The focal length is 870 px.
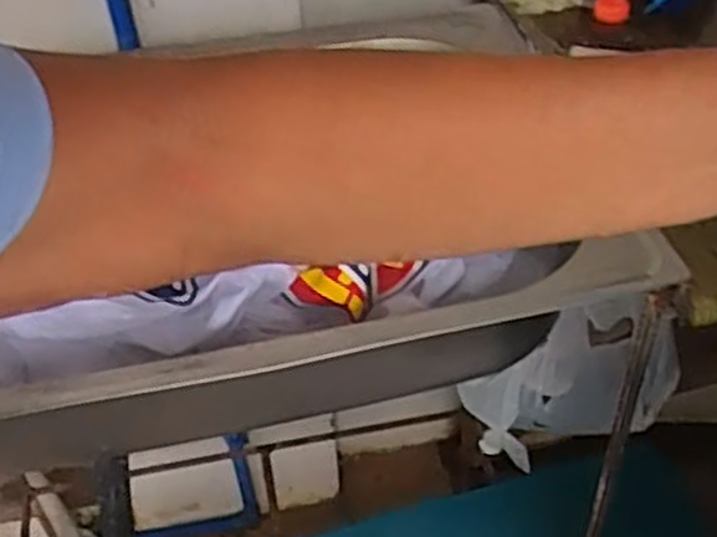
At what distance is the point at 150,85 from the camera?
296 millimetres

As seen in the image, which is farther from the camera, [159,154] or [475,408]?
[475,408]

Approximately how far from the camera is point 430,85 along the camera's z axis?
11.57 inches

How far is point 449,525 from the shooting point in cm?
103.0

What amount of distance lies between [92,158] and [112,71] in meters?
0.038

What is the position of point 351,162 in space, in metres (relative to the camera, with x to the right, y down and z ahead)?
(-0.002, -0.036, 0.296)

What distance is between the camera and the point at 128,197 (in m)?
0.288

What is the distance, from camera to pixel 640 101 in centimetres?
27.3

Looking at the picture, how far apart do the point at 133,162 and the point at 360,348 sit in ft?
0.858

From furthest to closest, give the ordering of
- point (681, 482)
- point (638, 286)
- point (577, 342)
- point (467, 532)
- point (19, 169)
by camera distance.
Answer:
point (681, 482) → point (467, 532) → point (577, 342) → point (638, 286) → point (19, 169)

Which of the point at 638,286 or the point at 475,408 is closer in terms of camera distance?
the point at 638,286

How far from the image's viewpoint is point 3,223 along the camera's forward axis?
0.779ft

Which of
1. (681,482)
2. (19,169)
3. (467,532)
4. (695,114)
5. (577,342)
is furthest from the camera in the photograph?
(681,482)

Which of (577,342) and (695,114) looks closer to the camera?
(695,114)

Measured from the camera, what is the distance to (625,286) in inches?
21.84

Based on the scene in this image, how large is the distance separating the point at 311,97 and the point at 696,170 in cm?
12.9

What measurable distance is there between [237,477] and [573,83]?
1.060 meters

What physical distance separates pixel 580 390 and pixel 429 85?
648 millimetres

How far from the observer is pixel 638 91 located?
0.898 ft

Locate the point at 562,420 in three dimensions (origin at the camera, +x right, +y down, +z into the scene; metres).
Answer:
(0.214, 0.160, 0.903)

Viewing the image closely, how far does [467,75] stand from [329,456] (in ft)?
3.707

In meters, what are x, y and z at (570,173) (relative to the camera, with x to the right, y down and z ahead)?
(0.071, -0.032, 0.288)

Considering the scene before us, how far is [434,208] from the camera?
30.1 cm
